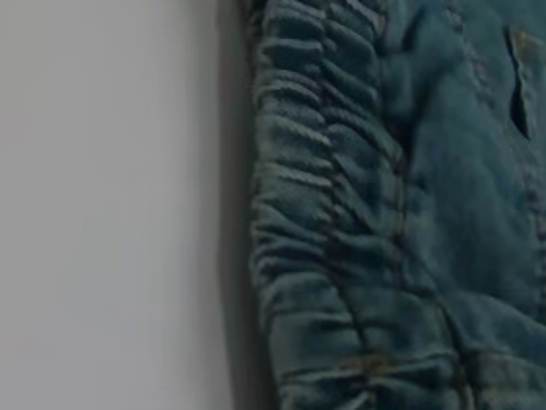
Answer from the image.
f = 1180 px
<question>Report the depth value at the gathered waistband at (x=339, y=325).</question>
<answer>Around 0.264 meters</answer>
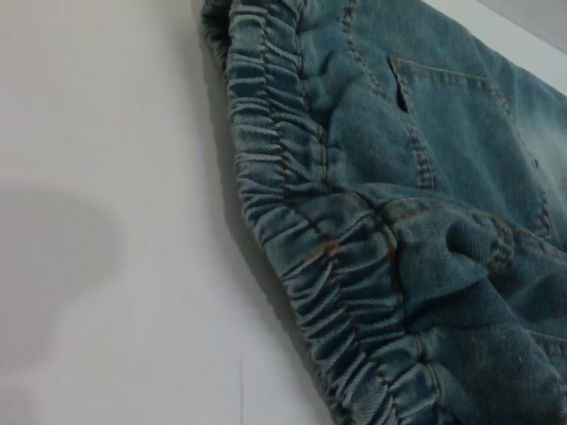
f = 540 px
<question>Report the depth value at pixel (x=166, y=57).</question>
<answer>Around 0.242 meters</answer>
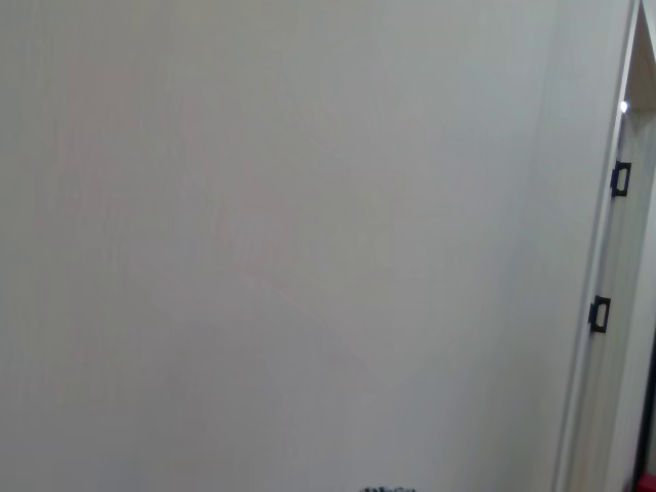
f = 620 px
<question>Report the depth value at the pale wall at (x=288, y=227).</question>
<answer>Around 0.452 meters</answer>
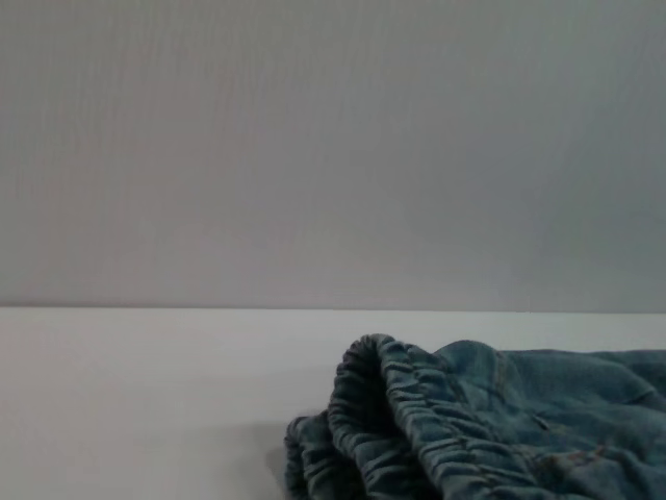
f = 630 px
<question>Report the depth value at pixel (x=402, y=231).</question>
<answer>Around 0.418 meters</answer>
